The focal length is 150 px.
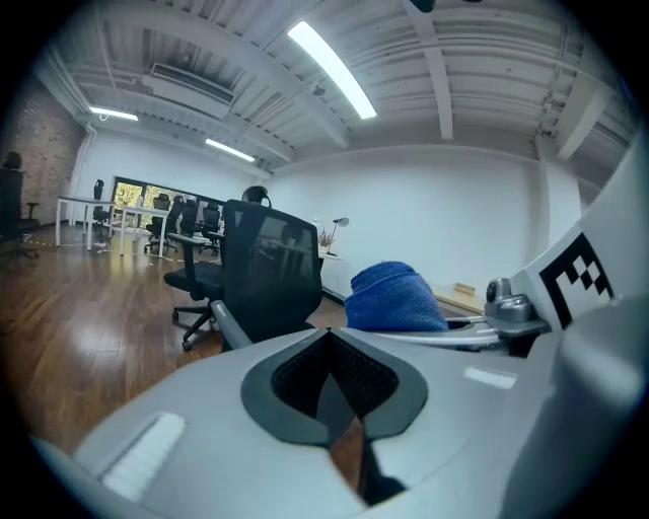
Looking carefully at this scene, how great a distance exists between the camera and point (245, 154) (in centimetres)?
297.6

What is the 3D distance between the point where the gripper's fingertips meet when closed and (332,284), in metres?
2.60

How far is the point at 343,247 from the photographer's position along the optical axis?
2.56 meters

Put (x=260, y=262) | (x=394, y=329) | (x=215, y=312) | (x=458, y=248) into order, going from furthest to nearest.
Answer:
1. (x=458, y=248)
2. (x=260, y=262)
3. (x=215, y=312)
4. (x=394, y=329)

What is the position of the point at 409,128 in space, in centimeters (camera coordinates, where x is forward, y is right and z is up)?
(177.4, 129.7, 195.0)

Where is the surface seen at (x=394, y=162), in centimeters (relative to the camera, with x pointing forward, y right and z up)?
(204.3, 108.7, 142.9)

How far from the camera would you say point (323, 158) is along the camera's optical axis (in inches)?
115.99

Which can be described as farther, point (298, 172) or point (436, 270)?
point (298, 172)

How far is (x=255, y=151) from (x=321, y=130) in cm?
240.6

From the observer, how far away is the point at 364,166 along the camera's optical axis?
237.8 cm

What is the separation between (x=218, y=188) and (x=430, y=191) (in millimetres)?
5190

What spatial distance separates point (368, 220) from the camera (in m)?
2.31

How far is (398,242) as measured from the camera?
2014 millimetres

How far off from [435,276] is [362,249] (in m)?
1.10

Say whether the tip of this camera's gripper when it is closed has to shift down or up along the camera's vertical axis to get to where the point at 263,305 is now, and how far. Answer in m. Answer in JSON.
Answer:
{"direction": "down", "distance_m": 0.134}

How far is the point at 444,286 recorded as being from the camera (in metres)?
1.60

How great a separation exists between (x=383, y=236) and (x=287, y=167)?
10.569 feet

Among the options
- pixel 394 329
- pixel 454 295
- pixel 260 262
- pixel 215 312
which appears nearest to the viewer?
pixel 394 329

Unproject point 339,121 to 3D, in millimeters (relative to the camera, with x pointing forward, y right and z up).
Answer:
(2121, 247, 2289)

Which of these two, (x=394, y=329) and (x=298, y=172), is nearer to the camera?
(x=394, y=329)

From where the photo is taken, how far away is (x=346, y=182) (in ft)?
8.52

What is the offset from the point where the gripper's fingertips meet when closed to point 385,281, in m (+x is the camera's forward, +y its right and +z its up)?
(0.014, 0.044, 0.031)

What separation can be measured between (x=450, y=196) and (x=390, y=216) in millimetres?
864

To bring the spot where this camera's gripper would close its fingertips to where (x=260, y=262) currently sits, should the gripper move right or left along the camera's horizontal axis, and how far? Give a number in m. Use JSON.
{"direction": "left", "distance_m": 0.242}

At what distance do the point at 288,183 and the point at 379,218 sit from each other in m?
2.63

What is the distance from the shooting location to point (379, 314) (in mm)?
116

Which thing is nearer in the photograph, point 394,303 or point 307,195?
point 394,303
